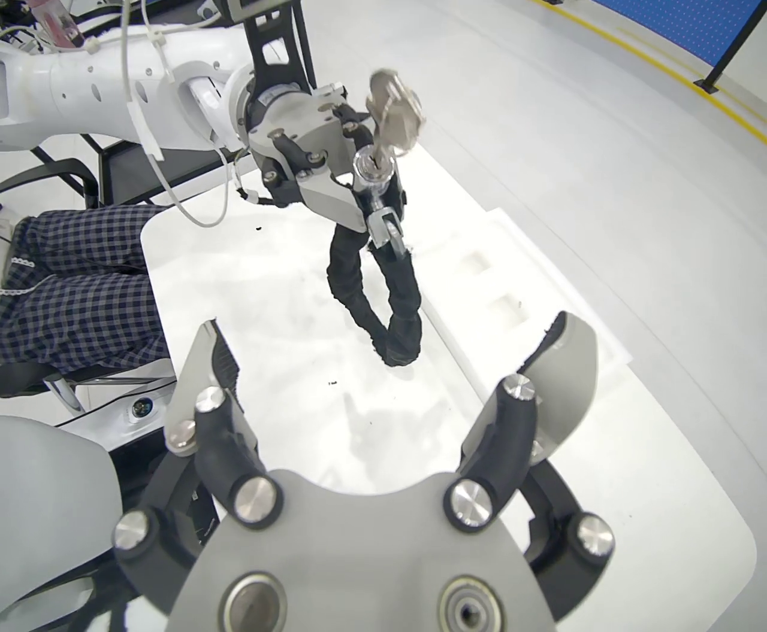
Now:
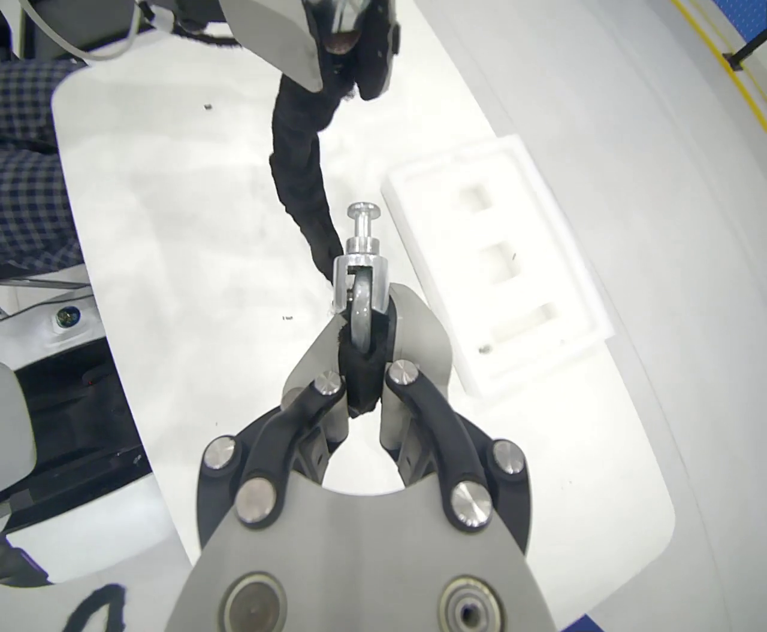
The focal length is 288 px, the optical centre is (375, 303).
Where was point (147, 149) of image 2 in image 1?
[216, 264]
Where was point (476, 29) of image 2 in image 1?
[459, 122]
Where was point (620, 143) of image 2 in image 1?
[612, 185]
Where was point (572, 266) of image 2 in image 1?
[574, 304]
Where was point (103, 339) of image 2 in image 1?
hidden
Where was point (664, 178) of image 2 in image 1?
[666, 205]
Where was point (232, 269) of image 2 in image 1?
[286, 348]
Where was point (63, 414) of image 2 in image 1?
[132, 501]
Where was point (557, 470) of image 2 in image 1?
[612, 503]
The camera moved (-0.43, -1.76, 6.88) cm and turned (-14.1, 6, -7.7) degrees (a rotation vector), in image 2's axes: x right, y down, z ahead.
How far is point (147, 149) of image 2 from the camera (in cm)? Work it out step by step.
Same point in image 1: (216, 264)
Lens distortion: too large to triangulate
Estimated depth ≈ 37.8 cm
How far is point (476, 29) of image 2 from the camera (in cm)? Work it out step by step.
Same point in image 1: (459, 122)
Lens distortion: too large to triangulate
Estimated depth ≈ 124.5 cm
